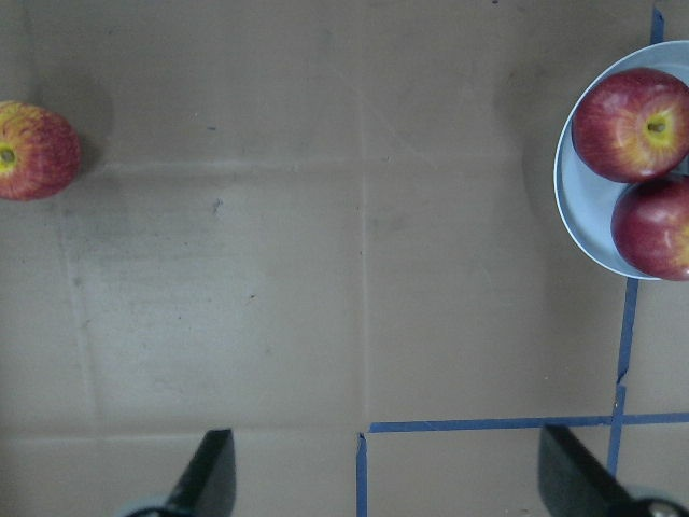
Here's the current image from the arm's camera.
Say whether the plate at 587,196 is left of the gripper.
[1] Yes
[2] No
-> [2]
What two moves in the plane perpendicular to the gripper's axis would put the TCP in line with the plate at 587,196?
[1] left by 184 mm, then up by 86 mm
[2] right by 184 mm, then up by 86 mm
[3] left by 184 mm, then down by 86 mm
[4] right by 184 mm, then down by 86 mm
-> [2]
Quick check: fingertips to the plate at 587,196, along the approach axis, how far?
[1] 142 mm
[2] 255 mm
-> [2]
